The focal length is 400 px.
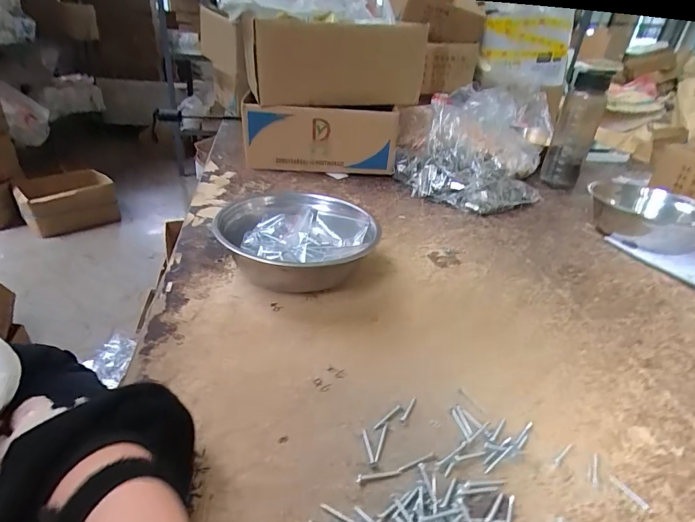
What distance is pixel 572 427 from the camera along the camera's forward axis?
1.174ft

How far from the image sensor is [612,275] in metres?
0.600

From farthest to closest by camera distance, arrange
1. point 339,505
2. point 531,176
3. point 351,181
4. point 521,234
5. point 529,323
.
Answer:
1. point 531,176
2. point 351,181
3. point 521,234
4. point 529,323
5. point 339,505

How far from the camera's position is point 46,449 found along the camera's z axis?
0.210 m

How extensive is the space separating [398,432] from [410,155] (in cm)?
65.8

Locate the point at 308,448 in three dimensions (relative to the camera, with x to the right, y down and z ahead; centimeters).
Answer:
(-3.0, 14.6, 31.5)

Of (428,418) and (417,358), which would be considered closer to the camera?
(428,418)

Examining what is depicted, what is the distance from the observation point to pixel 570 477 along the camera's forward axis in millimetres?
315

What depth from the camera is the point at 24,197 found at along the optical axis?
6.469ft

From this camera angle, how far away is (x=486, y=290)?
20.96 inches

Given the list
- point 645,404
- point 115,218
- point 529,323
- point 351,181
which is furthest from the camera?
point 115,218

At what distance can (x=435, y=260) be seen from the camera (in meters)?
0.586

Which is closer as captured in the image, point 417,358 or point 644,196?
point 417,358

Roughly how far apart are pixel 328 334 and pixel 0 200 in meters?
2.303

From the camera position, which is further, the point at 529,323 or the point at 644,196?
the point at 644,196

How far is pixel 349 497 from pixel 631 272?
1.825ft

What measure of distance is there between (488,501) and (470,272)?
326 millimetres

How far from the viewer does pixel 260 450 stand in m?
0.309

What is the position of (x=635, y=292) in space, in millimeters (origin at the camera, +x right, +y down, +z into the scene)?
(400, 44, 562)

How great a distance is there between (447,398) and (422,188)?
1.680 ft

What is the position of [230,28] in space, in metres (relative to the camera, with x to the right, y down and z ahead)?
(-0.319, -0.638, 1.107)

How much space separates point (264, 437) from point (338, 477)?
66 mm

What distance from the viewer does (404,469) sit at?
0.305 m
